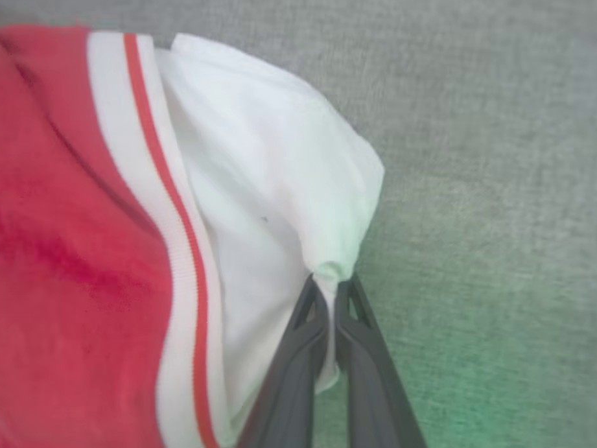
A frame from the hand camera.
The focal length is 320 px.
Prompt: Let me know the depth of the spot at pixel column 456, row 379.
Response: Looks like 94 mm.

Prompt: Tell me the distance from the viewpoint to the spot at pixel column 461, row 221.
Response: About 98 mm.

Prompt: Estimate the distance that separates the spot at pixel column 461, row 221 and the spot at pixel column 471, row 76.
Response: I'd say 50 mm.

